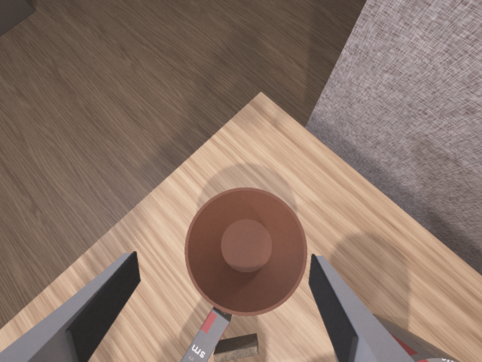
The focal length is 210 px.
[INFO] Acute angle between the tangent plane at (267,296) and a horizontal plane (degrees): 57
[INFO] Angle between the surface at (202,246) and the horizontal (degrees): 56
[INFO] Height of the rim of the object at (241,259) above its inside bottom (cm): 5
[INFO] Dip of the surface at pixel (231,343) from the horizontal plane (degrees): 90
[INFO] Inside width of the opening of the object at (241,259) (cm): 13
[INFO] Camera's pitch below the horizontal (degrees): 76
